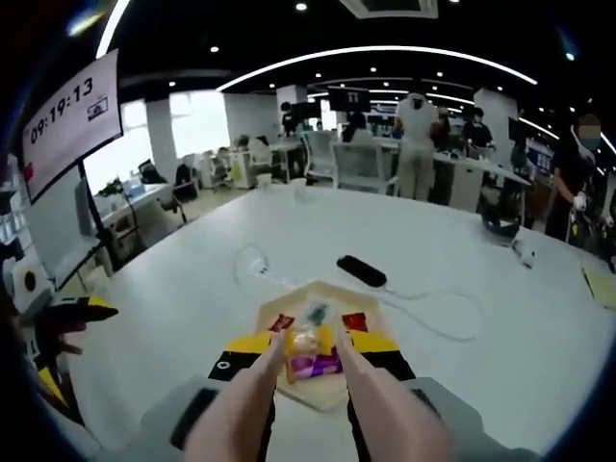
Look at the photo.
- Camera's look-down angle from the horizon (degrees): 29
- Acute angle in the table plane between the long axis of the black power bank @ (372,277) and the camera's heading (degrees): 37
